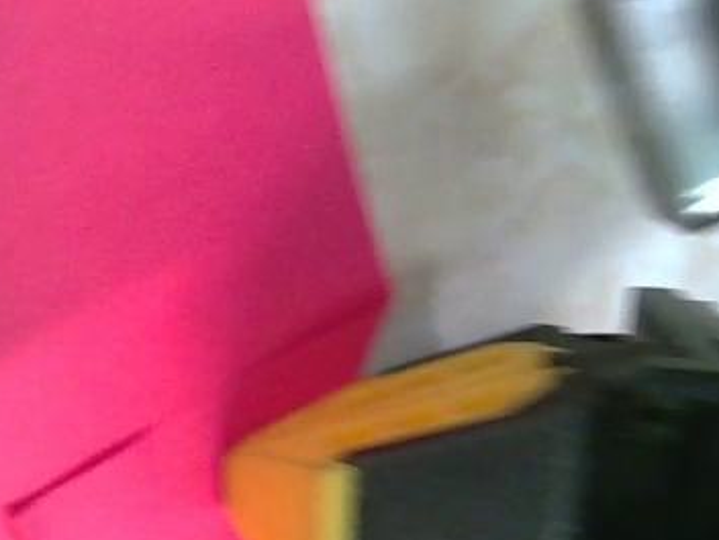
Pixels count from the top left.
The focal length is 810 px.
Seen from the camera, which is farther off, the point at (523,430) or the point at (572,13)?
The point at (572,13).
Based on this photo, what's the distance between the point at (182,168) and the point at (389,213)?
0.050 m.
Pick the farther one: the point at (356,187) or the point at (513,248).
The point at (513,248).
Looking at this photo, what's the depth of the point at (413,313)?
0.182 m.
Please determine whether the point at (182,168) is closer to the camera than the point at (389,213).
Yes.
